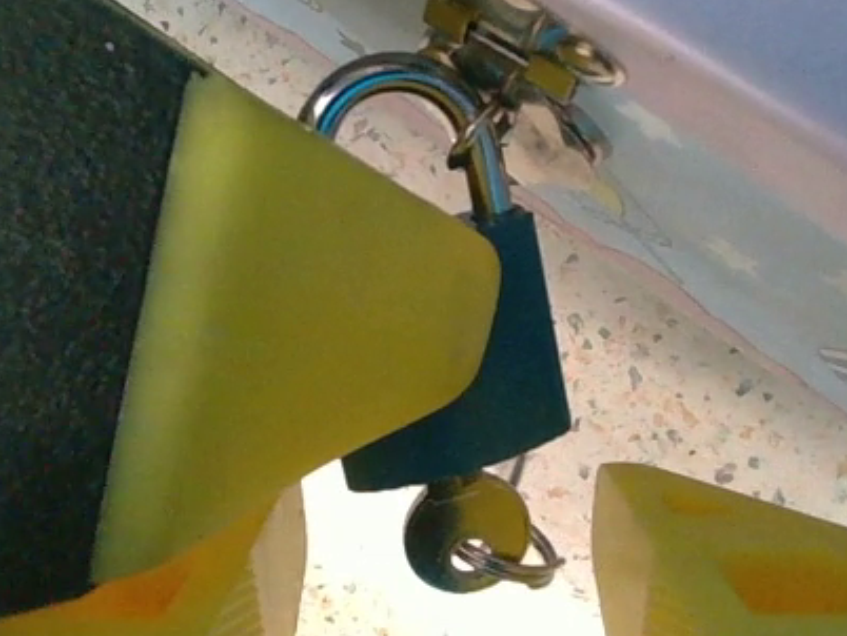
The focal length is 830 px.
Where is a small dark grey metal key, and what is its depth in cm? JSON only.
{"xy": [454, 538], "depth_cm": 9.1}
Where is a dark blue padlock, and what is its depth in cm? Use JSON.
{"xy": [506, 359], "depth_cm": 8.8}
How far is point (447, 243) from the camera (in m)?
0.077
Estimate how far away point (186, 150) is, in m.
0.053
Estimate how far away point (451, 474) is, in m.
0.087
